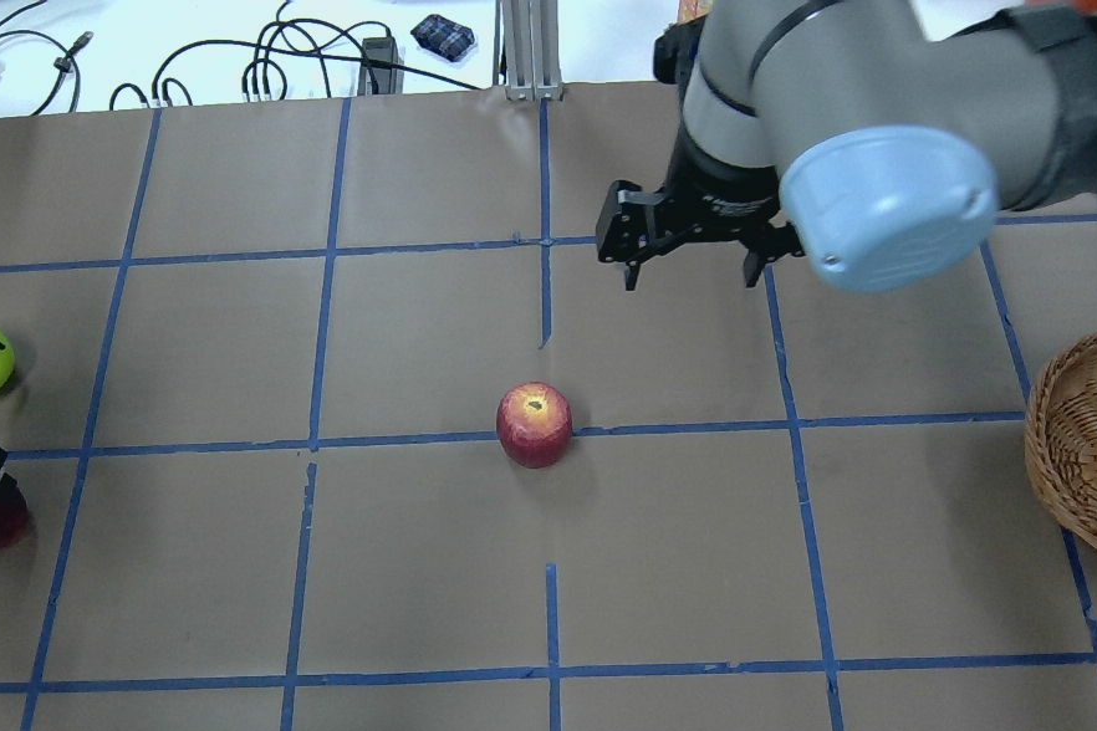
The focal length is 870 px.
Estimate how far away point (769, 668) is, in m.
0.775
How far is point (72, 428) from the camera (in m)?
0.913
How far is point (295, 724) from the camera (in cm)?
77.5
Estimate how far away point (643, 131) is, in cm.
104.1
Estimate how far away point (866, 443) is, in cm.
86.1
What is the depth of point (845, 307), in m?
0.926
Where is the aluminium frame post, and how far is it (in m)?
(526, 59), 1.007 m
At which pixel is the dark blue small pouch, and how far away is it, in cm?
(445, 39), 120.3 cm
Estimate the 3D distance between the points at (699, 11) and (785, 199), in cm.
88.6
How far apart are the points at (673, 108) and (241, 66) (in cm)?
60.7
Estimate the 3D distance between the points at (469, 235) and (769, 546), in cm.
47.6
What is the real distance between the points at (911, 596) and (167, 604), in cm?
69.7
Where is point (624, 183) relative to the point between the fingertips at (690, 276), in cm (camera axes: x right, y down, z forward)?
-6.1, -4.3, -9.5
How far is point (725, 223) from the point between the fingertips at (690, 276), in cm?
12.8
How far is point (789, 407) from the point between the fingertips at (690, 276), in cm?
27.3
